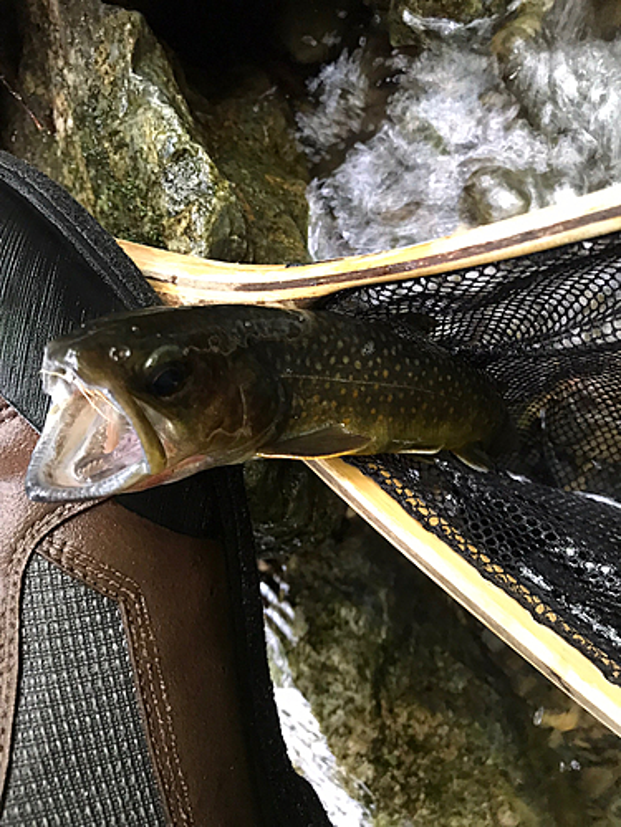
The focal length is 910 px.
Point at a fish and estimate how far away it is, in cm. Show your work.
Position in the image: (249, 397)
Edge pixels: (50, 407), (494, 384)
Apparent size = √((494 − 50)² + (407 − 384)²) = 445 px
True size ≈ 17.0 cm
Distance = focal length × true size / apparent size = 910 × 17.0 / 445 = 34.8 cm
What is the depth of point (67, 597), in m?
0.331
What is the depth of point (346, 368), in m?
0.378
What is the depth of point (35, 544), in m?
0.330
